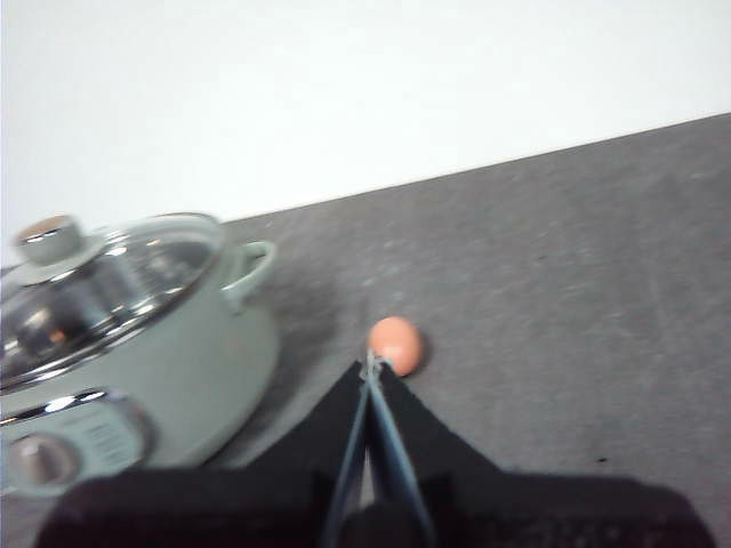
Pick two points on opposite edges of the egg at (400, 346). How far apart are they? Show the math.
True size: about 4.8 cm
Opposite edges: (372, 328), (421, 360)
Apparent size = sqrt((421 - 372)^2 + (360 - 328)^2) = 59 px
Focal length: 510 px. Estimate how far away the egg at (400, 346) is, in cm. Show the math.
Depth = focal length * true size / apparent size = 510 * 4.8 / 59 = 41.5 cm
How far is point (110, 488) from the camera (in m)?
0.054
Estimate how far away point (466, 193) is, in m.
0.691
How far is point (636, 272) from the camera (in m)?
0.455
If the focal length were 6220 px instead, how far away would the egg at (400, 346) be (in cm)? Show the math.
Depth = focal length * true size / apparent size = 6220 * 4.8 / 59 = 506.0 cm
